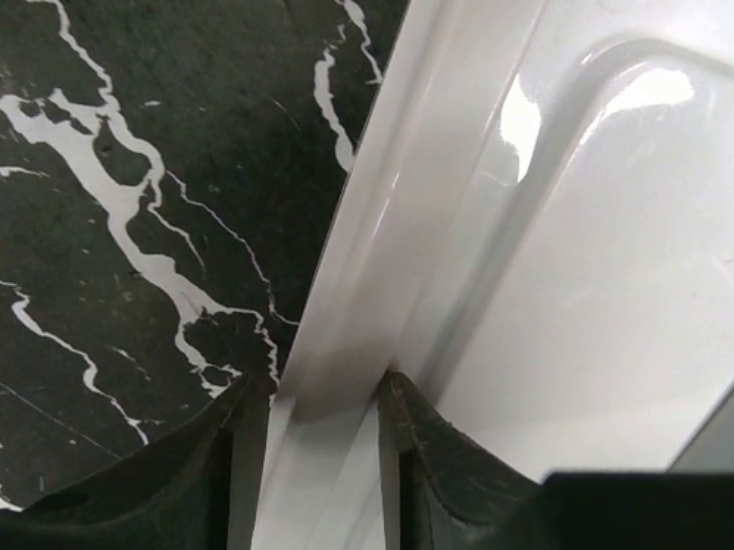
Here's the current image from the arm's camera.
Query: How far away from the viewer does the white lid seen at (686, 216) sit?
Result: 0.125 m from the camera.
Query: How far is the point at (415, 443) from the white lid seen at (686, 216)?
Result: They're about 0.071 m apart.
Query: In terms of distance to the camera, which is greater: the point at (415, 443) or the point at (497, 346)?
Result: The point at (497, 346) is the farther one.
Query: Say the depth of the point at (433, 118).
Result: Estimated at 0.123 m.
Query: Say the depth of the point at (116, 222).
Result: The depth is 0.142 m.
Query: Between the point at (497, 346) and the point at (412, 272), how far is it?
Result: About 0.026 m.
